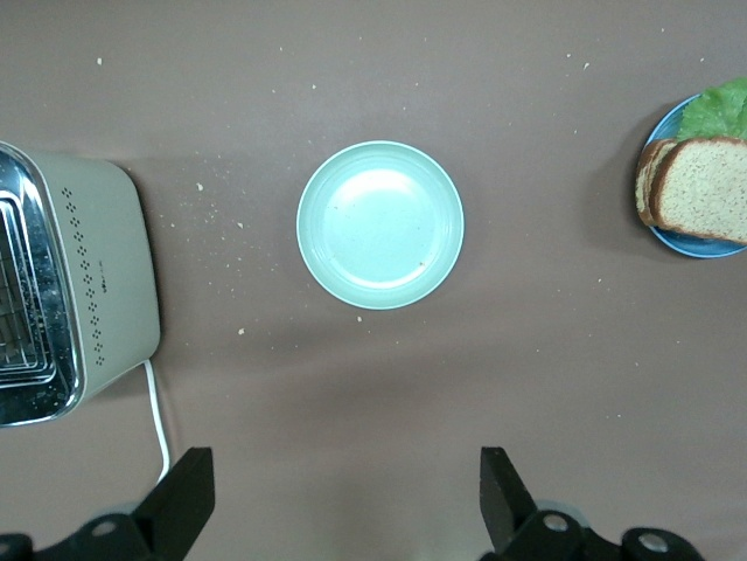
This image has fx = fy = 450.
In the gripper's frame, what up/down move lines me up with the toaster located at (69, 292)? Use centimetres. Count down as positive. -3.7
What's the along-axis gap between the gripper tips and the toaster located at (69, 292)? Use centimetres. 22.3
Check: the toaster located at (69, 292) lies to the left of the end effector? Yes
